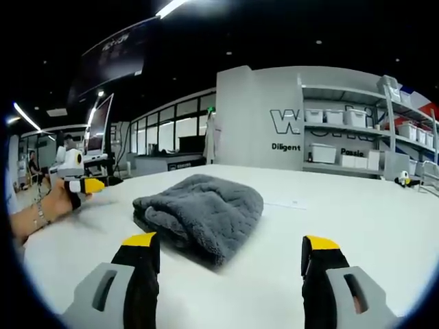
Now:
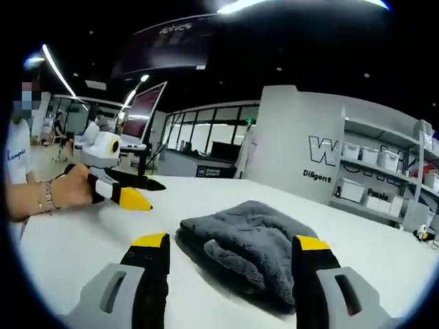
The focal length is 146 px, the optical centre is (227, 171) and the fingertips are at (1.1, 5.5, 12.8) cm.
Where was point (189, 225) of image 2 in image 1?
[137, 202]
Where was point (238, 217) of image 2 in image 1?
[181, 190]
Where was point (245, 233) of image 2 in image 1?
[180, 199]
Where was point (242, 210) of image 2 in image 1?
[184, 183]
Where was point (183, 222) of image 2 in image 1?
[134, 201]
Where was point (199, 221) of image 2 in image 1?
[146, 197]
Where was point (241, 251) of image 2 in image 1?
[167, 209]
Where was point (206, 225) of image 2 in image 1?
[149, 199]
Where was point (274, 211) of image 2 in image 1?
[212, 178]
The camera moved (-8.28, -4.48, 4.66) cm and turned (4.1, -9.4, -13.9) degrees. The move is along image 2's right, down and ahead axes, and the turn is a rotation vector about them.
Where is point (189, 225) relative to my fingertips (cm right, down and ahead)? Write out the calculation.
In image 1: (137, 202)
Lens distortion: too large to triangulate
Depth by eye ≈ 20.8 cm
Right of the camera ≈ -5.8 cm
Down from the camera ≈ 8.4 cm
From the fingertips = (right, down, depth) - fingertips = (-5.8, 8.4, 20.8) - (1.1, 5.5, 12.8) = (-6.9, 2.9, 8.0) cm
Would the fingertips close on that exact spot? no
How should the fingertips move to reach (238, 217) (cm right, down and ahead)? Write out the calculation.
In image 1: (181, 190)
Lens distortion: too large to triangulate
Depth by eye ≈ 26.9 cm
Right of the camera ≈ 2.1 cm
Down from the camera ≈ 9.0 cm
From the fingertips = (right, down, depth) - fingertips = (2.1, 9.0, 26.9) - (1.1, 5.5, 12.8) = (1.0, 3.5, 14.1) cm
Would the fingertips close on that exact spot? no
